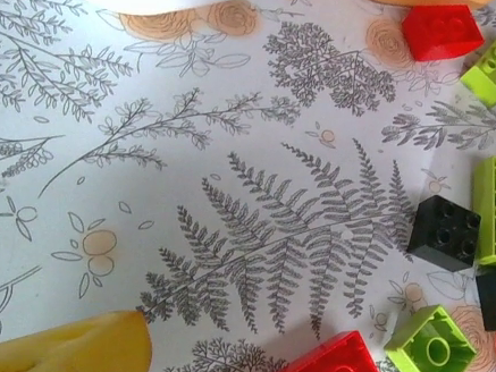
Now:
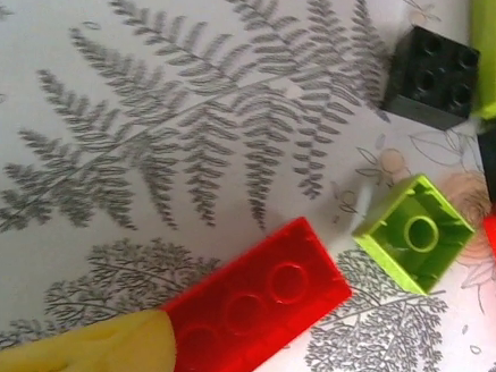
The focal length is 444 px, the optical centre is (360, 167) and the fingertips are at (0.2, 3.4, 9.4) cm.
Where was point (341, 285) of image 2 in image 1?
out of view
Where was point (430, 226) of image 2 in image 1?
[444, 346]
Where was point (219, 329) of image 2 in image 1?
out of view
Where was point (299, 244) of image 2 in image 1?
[353, 351]
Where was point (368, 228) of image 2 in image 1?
[400, 343]
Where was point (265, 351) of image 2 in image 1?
out of view
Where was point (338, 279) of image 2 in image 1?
out of view
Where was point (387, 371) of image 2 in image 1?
out of view
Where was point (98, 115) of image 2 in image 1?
[212, 241]
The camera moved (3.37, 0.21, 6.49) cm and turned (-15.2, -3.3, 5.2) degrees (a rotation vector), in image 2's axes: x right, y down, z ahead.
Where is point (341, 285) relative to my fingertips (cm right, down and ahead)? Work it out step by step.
Same point in image 1: out of view, so can't triangulate
Depth by eye: about 14.7 cm
Right of the camera = (x - centre x) * depth / focal length = (341 - 360) * 14.7 / 444 = -0.6 cm
Down from the camera = (y - centre y) * depth / focal length = (285 - 167) * 14.7 / 444 = 3.9 cm
From the fingertips = (right, down, depth) - fingertips = (-0.6, 3.9, 14.7) - (0.2, 3.4, 9.4) = (-0.8, 0.5, 5.3) cm
Would closing now pinch that exact spot? no
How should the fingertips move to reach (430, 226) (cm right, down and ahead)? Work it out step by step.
Same point in image 1: (444, 346)
Lens distortion: small
Corrected for the turn = (444, 346) rotated by (15.2, 3.3, -5.2) degrees = (475, 212)
Shift in x = 475 - 430 = 45 px
Pixels from centre = 475 - 360 = 115 px
Depth = (focal length * move right - pixels from centre * move ahead) / shift = (444 * 3.37 - 115 * 6.49) / 45 = (1496.28 - 746.35) / 45 = 749.93 / 45 = 16.7 cm
Right of the camera = (x - centre x) * depth / focal length = (430 - 360) * 16.7 / 444 = 2.6 cm
Down from the camera = (y - centre y) * depth / focal length = (226 - 167) * 16.7 / 444 = 2.2 cm
From the fingertips = (right, down, depth) - fingertips = (2.6, 2.2, 16.7) - (0.2, 3.4, 9.4) = (2.4, -1.2, 7.3) cm
Would closing now pinch that exact spot? no
